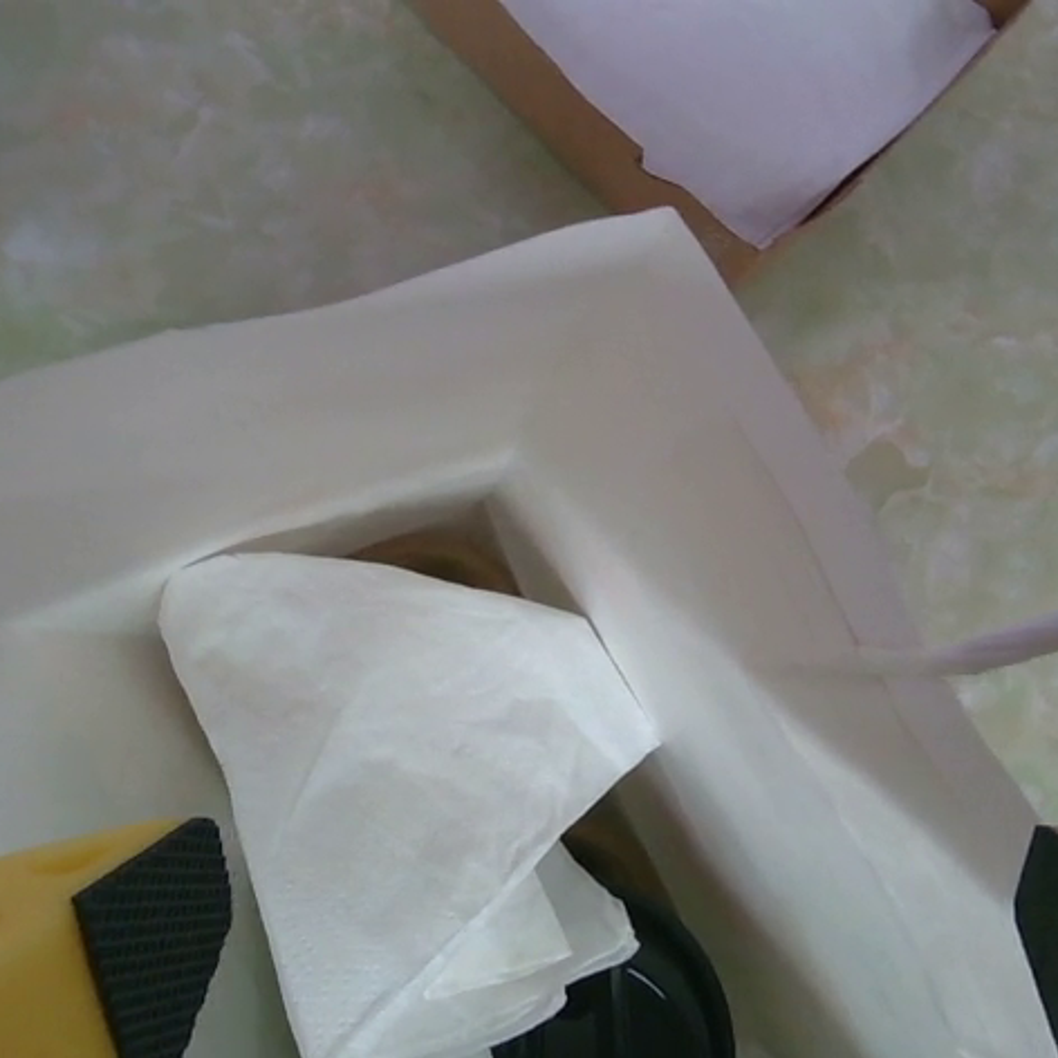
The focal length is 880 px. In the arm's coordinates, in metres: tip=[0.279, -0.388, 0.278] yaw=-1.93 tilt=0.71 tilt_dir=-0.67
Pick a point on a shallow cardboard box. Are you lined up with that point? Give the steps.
Shallow cardboard box: pixel (483, 34)
Spot straight below the gripper: (453, 715)
Gap right in the picture ≈ -0.001 m
Gap up in the picture ≈ 0.267 m
Picture right, in the arm's axes = (cos(yaw), sin(yaw)) = (cos(-1.93), sin(-1.93)) = (-0.352, -0.936)
Picture up, in the arm's axes = (-sin(yaw), cos(yaw)) = (0.936, -0.352)
Move = gap right × picture right + gap up × picture up = -0.001 × (-0.352, -0.936) + 0.267 × (0.936, -0.352) = (0.250, -0.093) m
New position = tip + move = (0.279, -0.388) + (0.250, -0.093) = (0.529, -0.481) m
Distance to move = √(0.250² + (-0.093)²) = 0.267 m
Lined up (within 0.02 m)? 0.267 ≥ 0.02, so no
